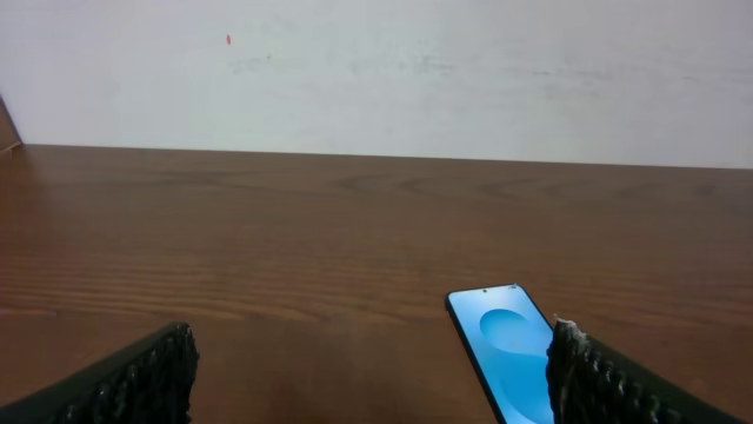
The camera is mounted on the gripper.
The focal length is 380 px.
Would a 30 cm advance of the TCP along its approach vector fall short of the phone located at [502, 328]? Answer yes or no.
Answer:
no
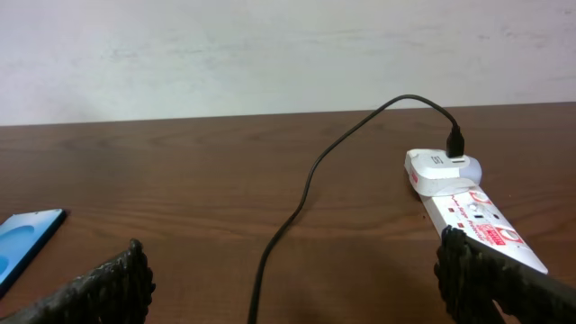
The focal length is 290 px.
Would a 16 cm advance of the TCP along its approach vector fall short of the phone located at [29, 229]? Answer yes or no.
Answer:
yes
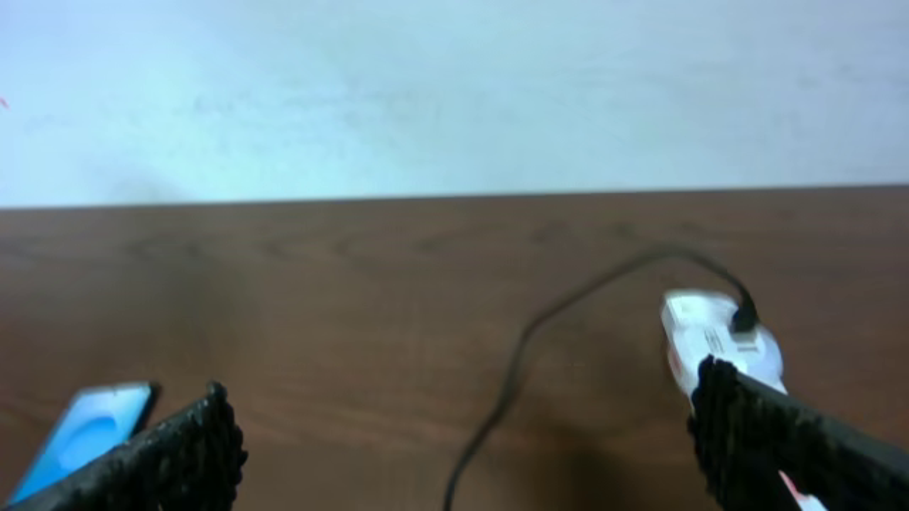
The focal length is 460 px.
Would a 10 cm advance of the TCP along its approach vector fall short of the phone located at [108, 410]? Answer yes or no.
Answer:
yes
